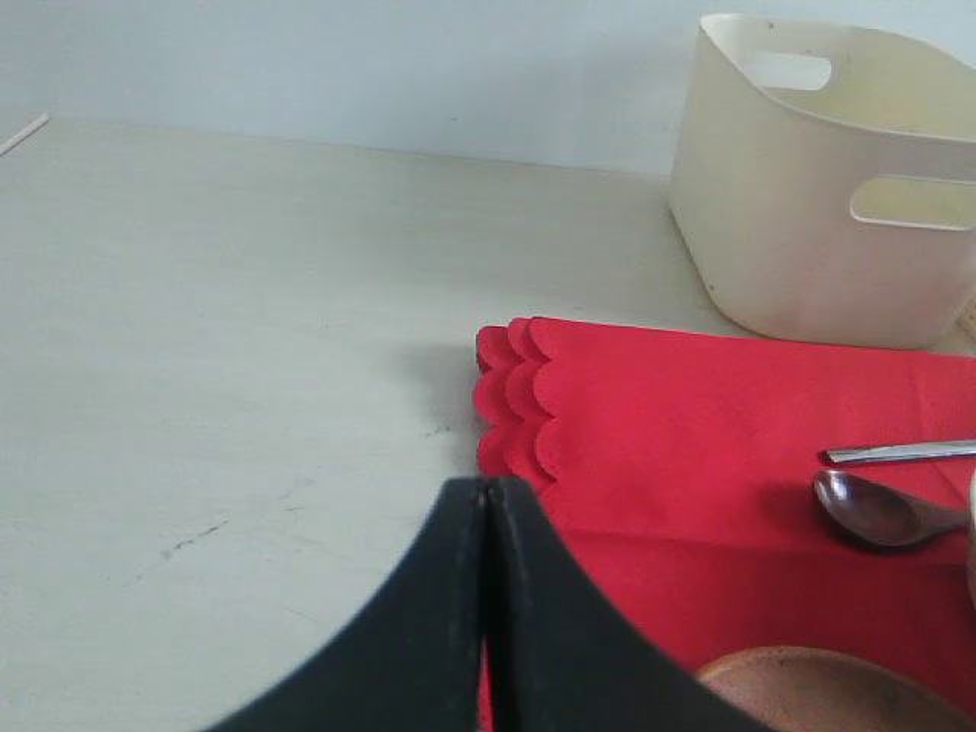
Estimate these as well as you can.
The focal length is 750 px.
1. The spot occupied by the spoon at pixel 886,517 is where the plate at pixel 798,690 needs to end up; what move in the camera's left/right, up/down and forward/back directions gets it there? In m, please. Roughly is fine. Positive means right and up and forward. Format: JSON
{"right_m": 0.07, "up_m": 0.05, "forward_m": 0.07}
2. How should the tall cream plastic bin at pixel 825,202 be displaced, using the camera's left/right, up/down and forward/back directions, so that it sits where the plate at pixel 798,690 is? In m, please. Roughly is fine. Use signs: + is right and up and forward. Format: JSON
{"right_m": -0.07, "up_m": -0.20, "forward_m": -0.13}
